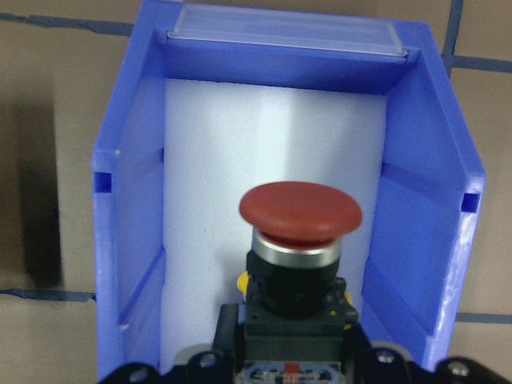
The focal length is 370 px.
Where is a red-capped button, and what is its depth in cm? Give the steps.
Position in the image: (294, 212)
Edge pixels: (240, 213), (361, 213)
Size in pixels = 361 − 240 = 121 px
True size ≈ 4.6 cm
Depth = focal length × true size / size in pixels = 370 × 4.6 / 121 = 14.1 cm
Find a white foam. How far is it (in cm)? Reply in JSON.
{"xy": [237, 138], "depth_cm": 29.0}
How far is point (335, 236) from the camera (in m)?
0.133
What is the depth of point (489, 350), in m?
0.380
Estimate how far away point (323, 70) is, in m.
0.259
